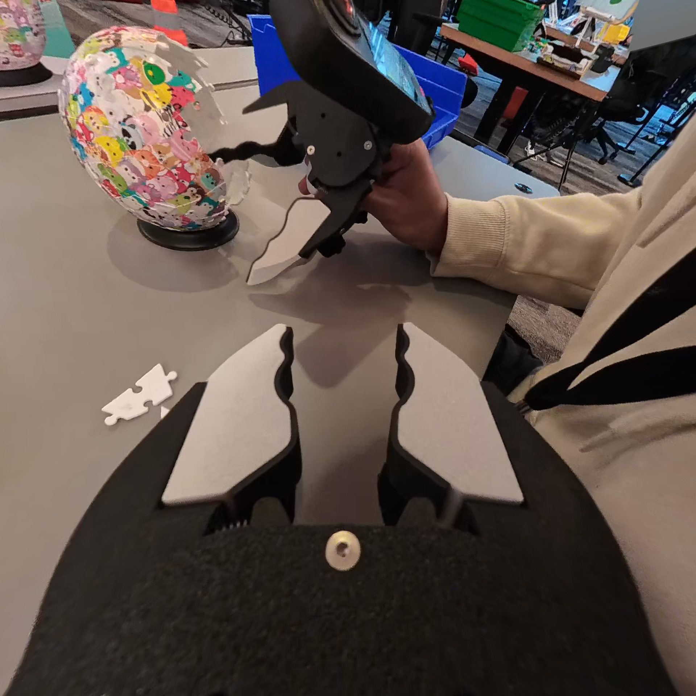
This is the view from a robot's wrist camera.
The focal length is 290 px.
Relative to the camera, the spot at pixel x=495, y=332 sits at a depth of 11.7 inches.
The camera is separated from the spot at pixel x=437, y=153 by 21.3 inches.
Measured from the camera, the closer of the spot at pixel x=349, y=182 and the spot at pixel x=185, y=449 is the spot at pixel x=185, y=449.
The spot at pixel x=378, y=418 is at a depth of 8.5 inches.
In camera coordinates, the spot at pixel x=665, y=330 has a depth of 5.4 inches.
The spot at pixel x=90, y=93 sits 7.0 inches from the camera.
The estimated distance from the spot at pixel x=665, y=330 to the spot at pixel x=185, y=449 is 8.0 inches.
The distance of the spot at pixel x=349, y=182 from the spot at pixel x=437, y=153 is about 17.6 inches.
